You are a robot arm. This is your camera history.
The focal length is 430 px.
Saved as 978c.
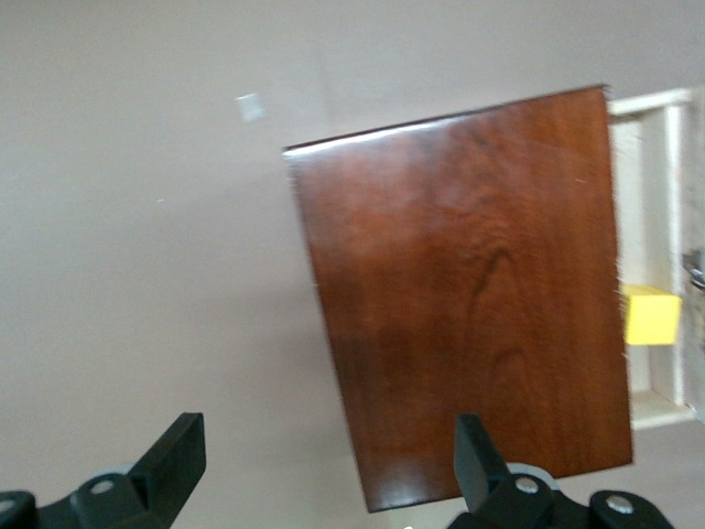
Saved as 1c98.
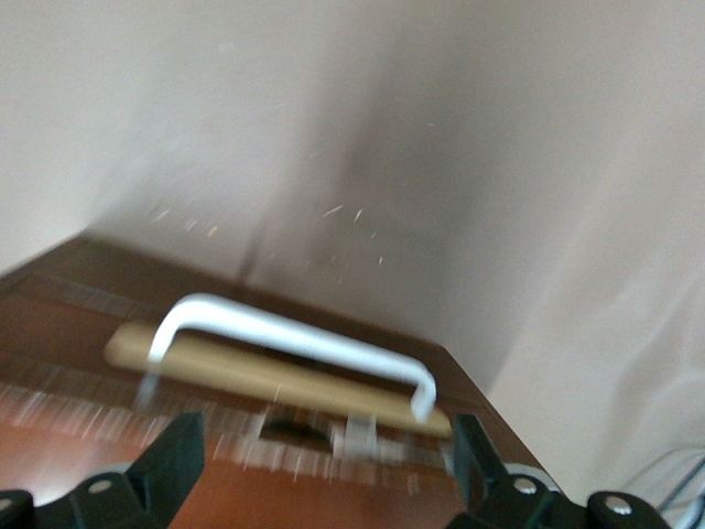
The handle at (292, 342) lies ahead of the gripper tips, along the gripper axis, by 7.8 cm.
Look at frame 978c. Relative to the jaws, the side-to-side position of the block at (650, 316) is 29.7 cm right.
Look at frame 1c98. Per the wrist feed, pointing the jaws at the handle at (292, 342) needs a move up.
